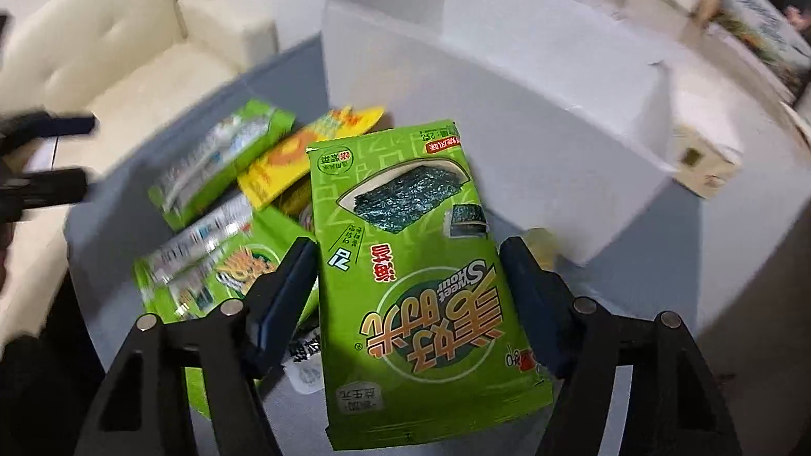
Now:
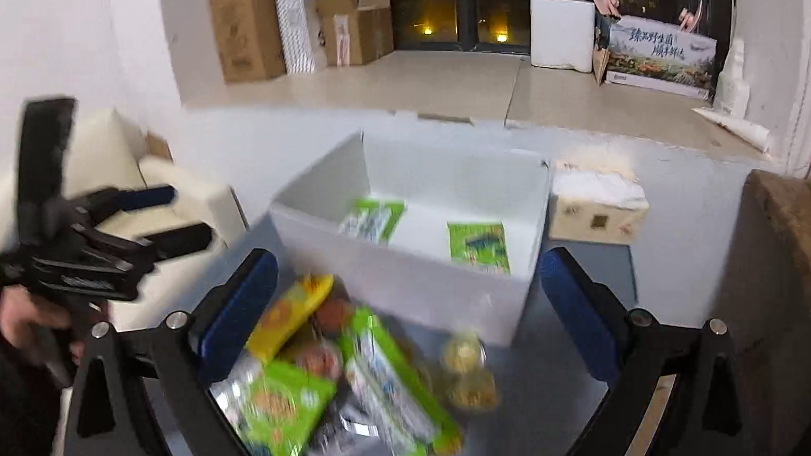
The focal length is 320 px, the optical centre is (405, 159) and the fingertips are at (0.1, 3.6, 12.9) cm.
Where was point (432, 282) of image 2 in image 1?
[534, 136]
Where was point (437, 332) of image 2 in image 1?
[510, 225]
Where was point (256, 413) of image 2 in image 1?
[223, 280]
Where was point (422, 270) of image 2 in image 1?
[527, 111]
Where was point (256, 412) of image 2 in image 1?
[224, 278]
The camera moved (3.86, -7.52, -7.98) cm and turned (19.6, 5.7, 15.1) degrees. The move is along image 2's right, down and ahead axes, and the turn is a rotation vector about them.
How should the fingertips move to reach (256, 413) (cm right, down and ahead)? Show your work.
Match in image 1: (223, 280)
Lens distortion: too large to triangulate
Depth by eye: about 19.6 cm
Right of the camera: about -13.6 cm
Down from the camera: about 23.1 cm
From the fingertips = (right, down, depth) - fingertips = (-13.6, 23.1, 19.6) - (0.1, 3.6, 12.9) = (-13.7, 19.5, 6.7) cm
Between the fingers? no
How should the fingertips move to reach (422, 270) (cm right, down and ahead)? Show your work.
Match in image 1: (527, 111)
Lens distortion: too large to triangulate
Depth by eye: about 26.3 cm
Right of the camera: about 1.4 cm
Down from the camera: about 9.6 cm
From the fingertips = (right, down, depth) - fingertips = (1.4, 9.6, 26.3) - (0.1, 3.6, 12.9) = (1.3, 6.0, 13.4) cm
Between the fingers? no
